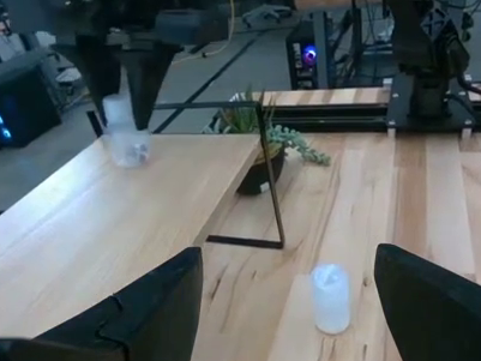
How wide do my fingers need to spread to hold the chunky white bottle @ <329, 275>? Round it. Spell it out.
three centimetres

From where this photo was taken, how far away is the chunky white bottle @ <329, 275>? Round it. Spell it out.
thirty-four centimetres

Give the depth of the translucent bottle @ <126, 138> relative to the camera. Round it. Spell it out.
thirty-five centimetres

